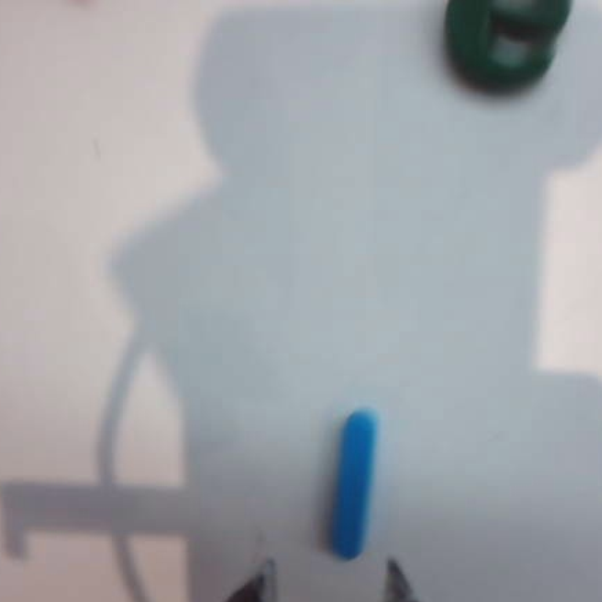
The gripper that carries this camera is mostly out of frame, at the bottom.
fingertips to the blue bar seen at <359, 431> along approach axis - 3.9 cm
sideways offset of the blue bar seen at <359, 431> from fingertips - Right 0.3 cm
